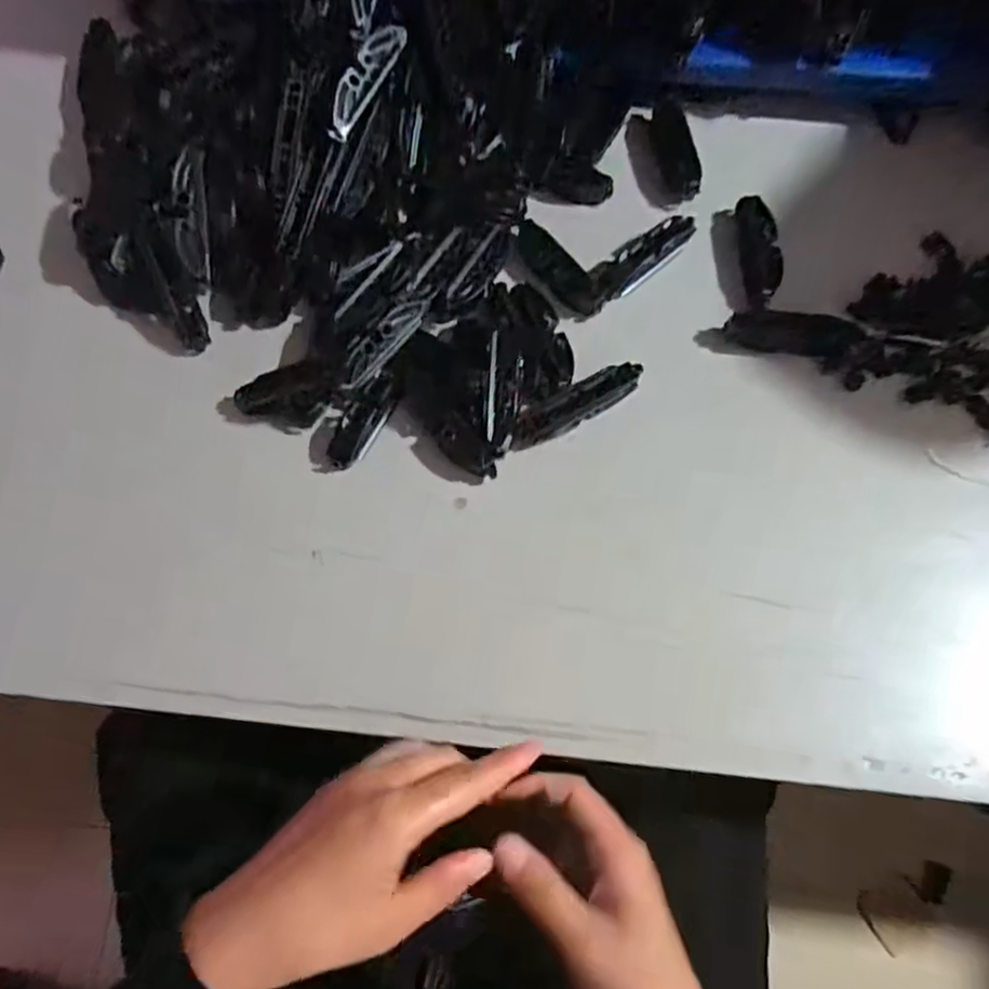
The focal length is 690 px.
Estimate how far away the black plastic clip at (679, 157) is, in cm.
45.4
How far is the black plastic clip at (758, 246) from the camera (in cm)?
43.7
